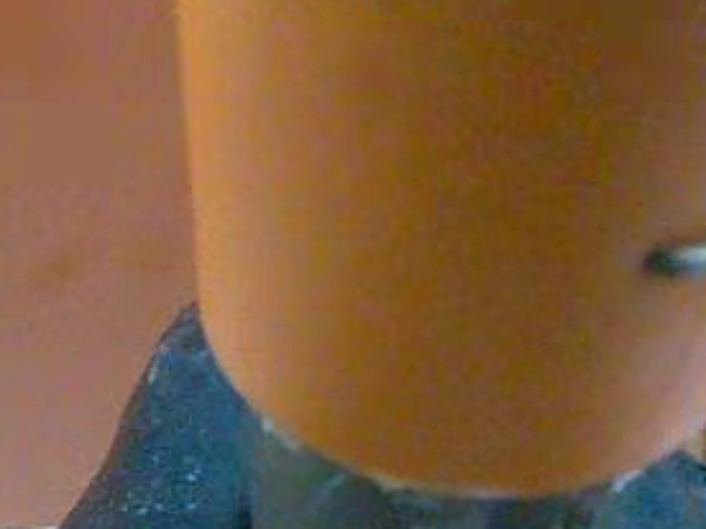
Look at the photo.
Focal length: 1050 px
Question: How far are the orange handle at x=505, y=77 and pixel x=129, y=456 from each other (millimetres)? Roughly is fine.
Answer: 38 millimetres.

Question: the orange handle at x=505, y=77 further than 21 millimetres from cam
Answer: Yes.

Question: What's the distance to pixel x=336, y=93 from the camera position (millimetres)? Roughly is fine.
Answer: 46 millimetres.

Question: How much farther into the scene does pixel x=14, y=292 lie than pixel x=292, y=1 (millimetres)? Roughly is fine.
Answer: 702 millimetres.

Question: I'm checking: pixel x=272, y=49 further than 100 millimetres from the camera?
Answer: No.

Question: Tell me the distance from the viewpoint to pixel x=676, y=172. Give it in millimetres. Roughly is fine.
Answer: 46 millimetres.

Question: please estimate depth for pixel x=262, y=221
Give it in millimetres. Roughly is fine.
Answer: 53 millimetres.

